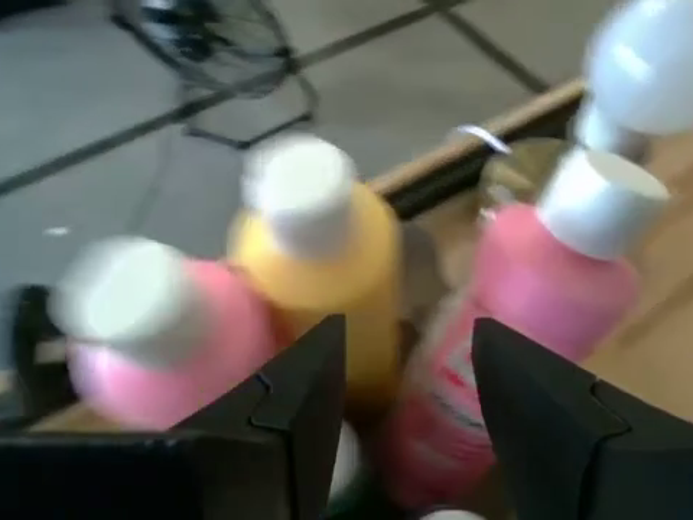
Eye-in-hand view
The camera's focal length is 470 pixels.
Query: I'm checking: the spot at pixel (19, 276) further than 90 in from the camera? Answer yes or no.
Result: No
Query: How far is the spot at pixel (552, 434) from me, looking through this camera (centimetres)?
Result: The camera is 6.7 cm from the spot at pixel (552, 434).
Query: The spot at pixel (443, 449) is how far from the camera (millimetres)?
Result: It's about 168 mm away.
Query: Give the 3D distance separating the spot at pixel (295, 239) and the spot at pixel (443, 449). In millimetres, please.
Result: They're about 100 mm apart.
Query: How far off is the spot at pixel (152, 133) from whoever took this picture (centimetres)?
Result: 163.0 cm from the camera.
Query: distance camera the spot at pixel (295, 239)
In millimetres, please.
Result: The camera is 122 mm from the spot at pixel (295, 239).
